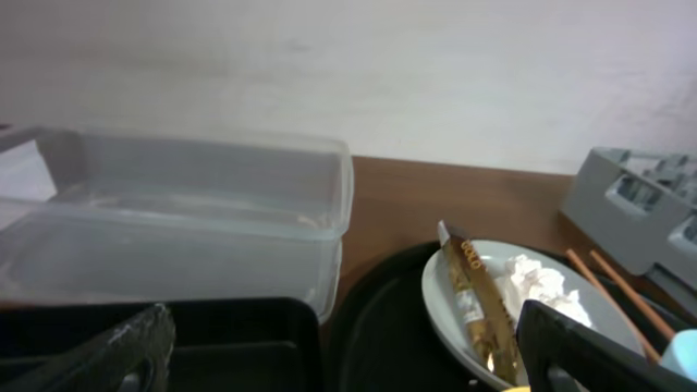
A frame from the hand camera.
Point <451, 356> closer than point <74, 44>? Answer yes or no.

Yes.

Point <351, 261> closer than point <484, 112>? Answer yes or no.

Yes.

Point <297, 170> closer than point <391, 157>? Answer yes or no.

Yes.

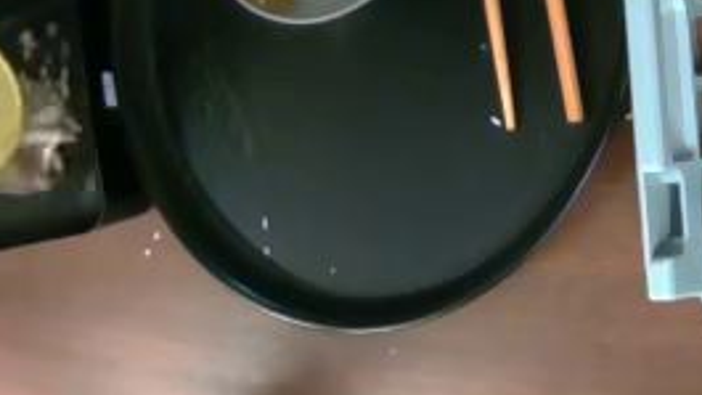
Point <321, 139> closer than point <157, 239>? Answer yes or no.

Yes.

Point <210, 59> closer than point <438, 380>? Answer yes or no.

No.

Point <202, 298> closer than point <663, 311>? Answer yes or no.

No.

